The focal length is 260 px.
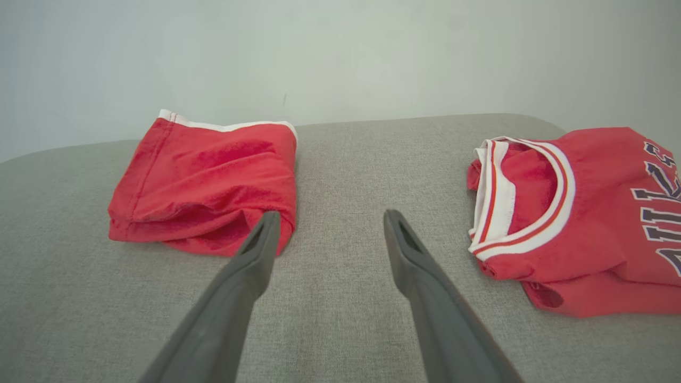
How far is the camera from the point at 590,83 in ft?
1.810

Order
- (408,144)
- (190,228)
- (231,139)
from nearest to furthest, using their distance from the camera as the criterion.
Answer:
(190,228) → (231,139) → (408,144)

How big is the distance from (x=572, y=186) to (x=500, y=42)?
46.1cm

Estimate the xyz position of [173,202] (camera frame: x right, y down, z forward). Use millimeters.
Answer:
(-131, -7, 202)

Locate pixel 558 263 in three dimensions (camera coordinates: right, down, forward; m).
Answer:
(0.149, 0.035, 0.174)

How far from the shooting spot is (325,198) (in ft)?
0.872

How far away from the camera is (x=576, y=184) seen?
20.5cm

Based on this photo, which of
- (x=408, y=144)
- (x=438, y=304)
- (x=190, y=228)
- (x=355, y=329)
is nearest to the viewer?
(x=438, y=304)

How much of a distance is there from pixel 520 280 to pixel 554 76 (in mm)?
603

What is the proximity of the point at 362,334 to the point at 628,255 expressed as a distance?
0.639ft

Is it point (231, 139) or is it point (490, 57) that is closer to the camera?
point (231, 139)

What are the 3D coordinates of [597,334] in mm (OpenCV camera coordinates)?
(168, 80, 162)

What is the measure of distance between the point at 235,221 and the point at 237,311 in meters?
0.155

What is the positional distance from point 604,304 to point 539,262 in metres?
0.048

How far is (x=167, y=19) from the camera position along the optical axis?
1.598 ft

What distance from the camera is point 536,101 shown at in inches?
22.72

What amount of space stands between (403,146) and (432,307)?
0.983ft

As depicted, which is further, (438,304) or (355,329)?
(355,329)

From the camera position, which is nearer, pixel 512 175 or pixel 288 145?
pixel 512 175

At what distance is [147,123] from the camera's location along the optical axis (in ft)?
2.000

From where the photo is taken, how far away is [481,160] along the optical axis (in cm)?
25.1

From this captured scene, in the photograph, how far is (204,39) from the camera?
0.509 m

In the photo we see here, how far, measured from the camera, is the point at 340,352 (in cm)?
16.6
